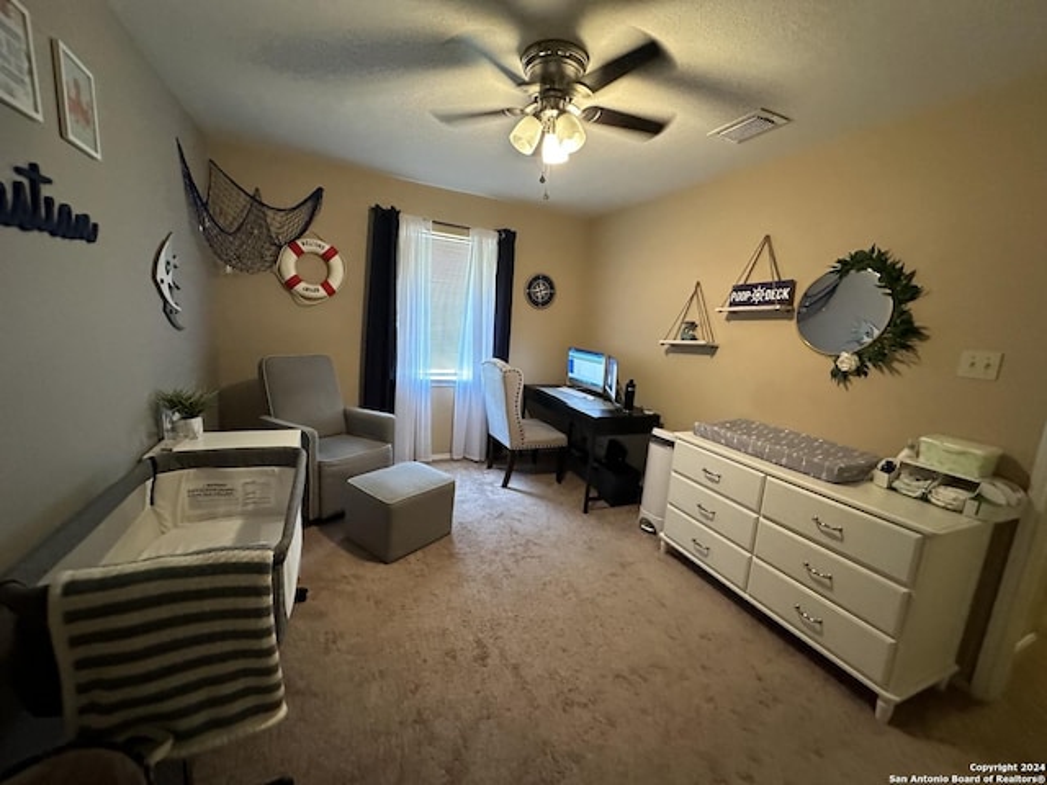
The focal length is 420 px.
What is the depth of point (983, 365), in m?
1.65
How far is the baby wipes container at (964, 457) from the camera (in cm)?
158.3
